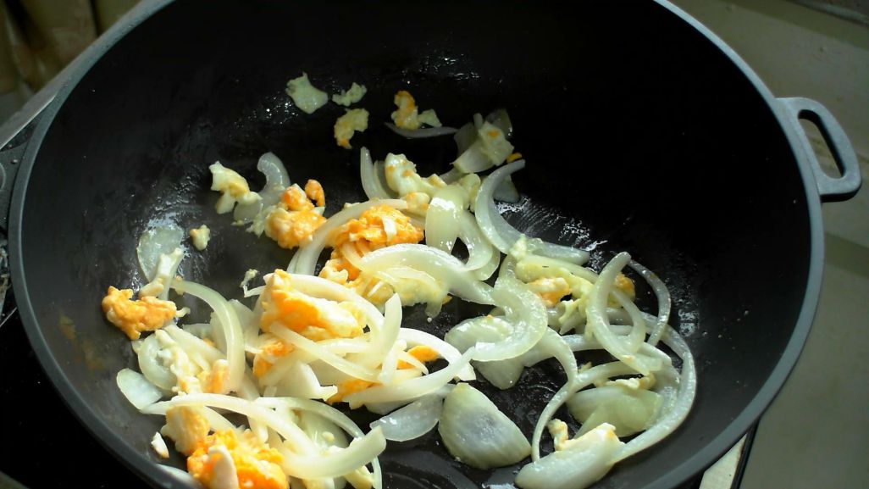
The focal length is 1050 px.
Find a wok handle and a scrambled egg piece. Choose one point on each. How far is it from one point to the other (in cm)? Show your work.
Wok handle: at (832, 141), depth ≈ 38.7 cm
Scrambled egg piece: at (306, 312), depth ≈ 39.1 cm
Gap across the image ≈ 20.3 cm
Depth gap = 39.1 − 38.7 = 0.4 cm
Total distance = √(gap across the image² + depth gap²) = √(20.3² + 0.4²) = 20.3 cm
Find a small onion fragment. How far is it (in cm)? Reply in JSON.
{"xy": [479, 430], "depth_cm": 38.5}
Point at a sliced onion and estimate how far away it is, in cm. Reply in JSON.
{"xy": [291, 434], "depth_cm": 37.0}
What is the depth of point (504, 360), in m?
0.41
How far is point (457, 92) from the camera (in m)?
0.48
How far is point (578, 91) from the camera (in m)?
0.46
